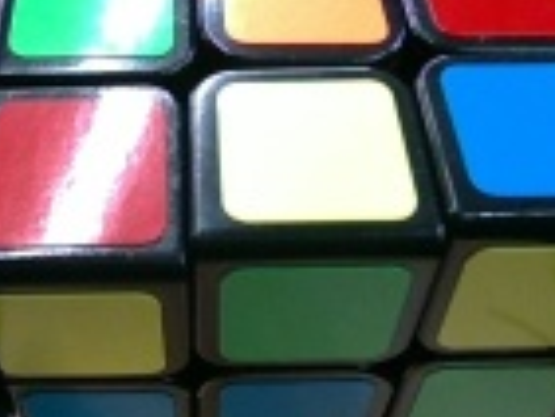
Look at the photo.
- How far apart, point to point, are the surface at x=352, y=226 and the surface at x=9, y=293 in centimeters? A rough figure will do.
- I'd say 3cm.
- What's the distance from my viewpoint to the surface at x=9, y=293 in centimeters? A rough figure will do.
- 7cm from the camera.
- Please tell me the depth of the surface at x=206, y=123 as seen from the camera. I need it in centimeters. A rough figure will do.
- Close to 8cm.
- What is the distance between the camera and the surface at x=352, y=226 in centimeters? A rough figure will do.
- Looks like 7cm.
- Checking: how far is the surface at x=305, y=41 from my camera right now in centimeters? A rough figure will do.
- Maybe 8cm.
